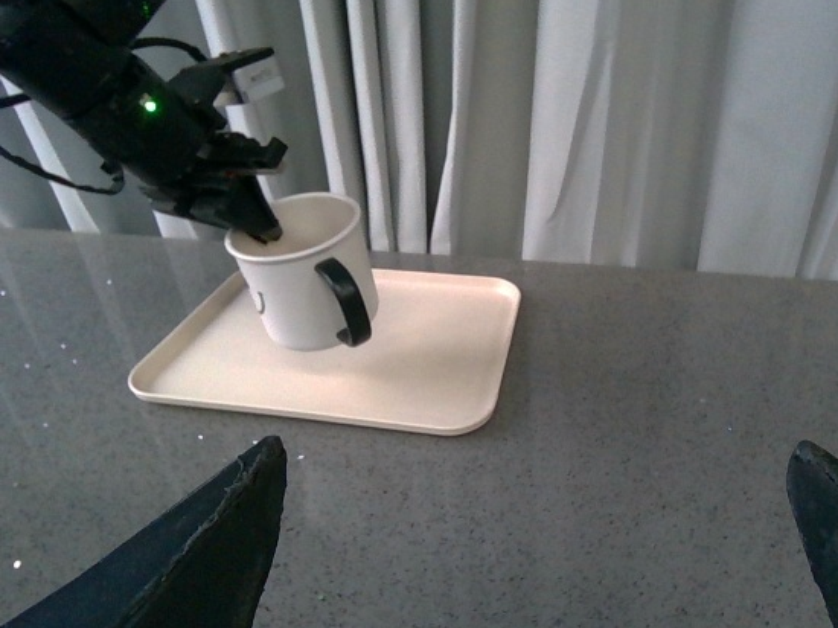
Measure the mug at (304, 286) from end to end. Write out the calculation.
Physical size ≈ 11.8 cm
Endpoints: (286, 196), (317, 349)
Size in pixels = sqrt((317 - 286)^2 + (349 - 196)^2) = 156 px
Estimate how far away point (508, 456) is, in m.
0.432
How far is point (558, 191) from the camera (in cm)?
61.6
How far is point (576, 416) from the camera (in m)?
0.465
